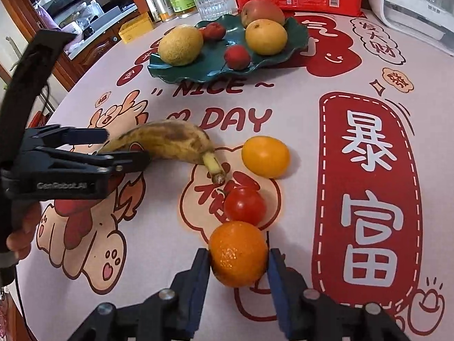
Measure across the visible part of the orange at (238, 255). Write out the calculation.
Actual span ≈ 3.7 cm
Edge pixels: (234, 221), (243, 286)
Span in pixels = √((243 − 234)² + (286 − 221)²) = 66 px
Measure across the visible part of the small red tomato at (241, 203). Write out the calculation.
Actual span ≈ 2.8 cm
Edge pixels: (225, 200), (266, 209)
Span in pixels = √((266 − 225)² + (209 − 200)²) = 42 px
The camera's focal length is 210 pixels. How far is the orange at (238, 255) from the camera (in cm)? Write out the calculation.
Distance = focal length × actual span / span in pixels = 210 × 3.7 / 66 = 11.8 cm
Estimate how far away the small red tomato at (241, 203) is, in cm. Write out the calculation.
Distance = focal length × actual span / span in pixels = 210 × 2.8 / 42 = 14.0 cm
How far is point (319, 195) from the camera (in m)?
0.149
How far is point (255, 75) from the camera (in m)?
0.221
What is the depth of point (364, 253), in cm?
12.5
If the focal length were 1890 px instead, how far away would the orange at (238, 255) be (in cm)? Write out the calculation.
Distance = focal length × actual span / span in pixels = 1890 × 3.7 / 66 = 106.0 cm
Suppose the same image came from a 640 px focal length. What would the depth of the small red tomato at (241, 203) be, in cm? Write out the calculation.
Distance = focal length × actual span / span in pixels = 640 × 2.8 / 42 = 42.7 cm
